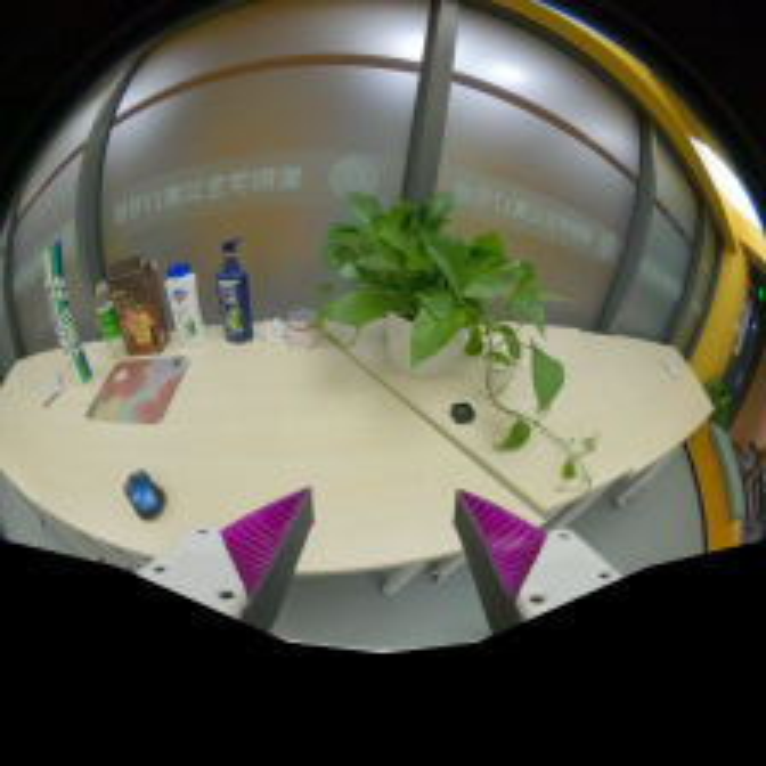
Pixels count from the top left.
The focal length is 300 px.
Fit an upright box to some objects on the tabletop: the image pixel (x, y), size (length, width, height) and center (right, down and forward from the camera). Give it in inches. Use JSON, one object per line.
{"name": "small black object", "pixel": [463, 412], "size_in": [1.6, 1.0, 0.8], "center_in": [5.8, 2.4, 21.0]}

